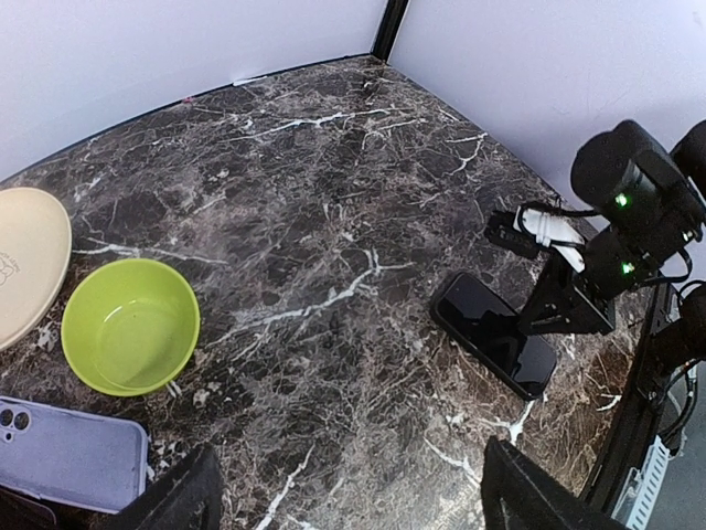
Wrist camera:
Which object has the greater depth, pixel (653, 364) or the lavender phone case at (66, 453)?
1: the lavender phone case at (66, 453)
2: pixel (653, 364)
2

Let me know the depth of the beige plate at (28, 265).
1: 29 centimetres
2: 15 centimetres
1

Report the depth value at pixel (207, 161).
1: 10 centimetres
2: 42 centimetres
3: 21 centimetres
2

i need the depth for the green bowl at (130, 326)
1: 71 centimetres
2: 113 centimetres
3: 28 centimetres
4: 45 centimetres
3

